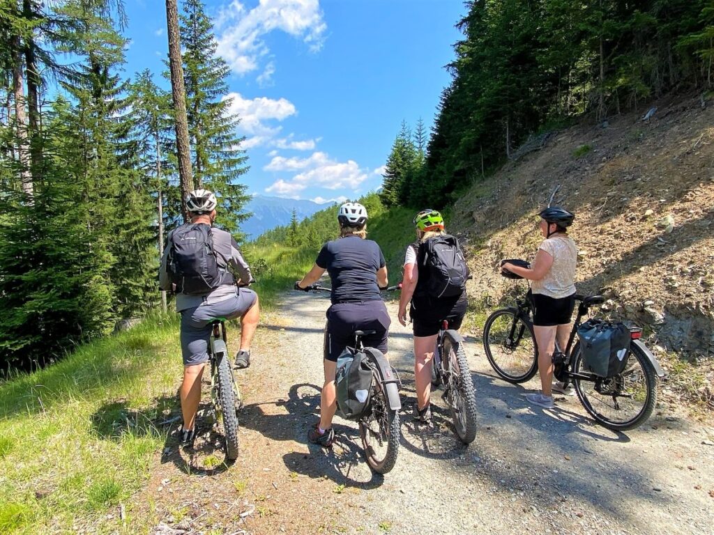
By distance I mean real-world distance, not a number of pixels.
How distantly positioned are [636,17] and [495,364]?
8762 mm

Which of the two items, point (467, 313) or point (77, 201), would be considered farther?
point (77, 201)

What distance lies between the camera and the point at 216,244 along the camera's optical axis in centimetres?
330

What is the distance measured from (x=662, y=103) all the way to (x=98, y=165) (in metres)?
19.0

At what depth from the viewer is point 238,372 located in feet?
17.4

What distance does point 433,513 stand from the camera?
2.60 m

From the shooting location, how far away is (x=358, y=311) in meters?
3.02

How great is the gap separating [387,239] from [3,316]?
17.0 m

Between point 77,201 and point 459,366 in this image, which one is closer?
point 459,366

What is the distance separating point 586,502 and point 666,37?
1092 cm

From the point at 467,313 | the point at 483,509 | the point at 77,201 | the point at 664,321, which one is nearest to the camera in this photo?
the point at 483,509

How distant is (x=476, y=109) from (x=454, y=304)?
12.6 metres

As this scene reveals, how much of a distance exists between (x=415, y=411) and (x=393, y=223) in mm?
20251

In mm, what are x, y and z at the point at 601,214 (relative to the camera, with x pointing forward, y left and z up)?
(7320, -4908, 1057)

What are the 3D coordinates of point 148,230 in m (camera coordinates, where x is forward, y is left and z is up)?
(17.88, 10.21, 1.80)

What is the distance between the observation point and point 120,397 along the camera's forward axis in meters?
4.43

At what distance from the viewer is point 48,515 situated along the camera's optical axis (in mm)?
2537

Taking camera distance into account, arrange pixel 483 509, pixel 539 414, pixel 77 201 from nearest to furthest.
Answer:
1. pixel 483 509
2. pixel 539 414
3. pixel 77 201

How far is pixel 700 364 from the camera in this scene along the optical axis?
13.7 ft

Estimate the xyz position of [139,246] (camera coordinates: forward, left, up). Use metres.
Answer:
(17.47, 10.41, 0.99)

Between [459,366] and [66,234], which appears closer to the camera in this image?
[459,366]

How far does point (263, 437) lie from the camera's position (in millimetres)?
3590

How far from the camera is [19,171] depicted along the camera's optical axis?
8844mm
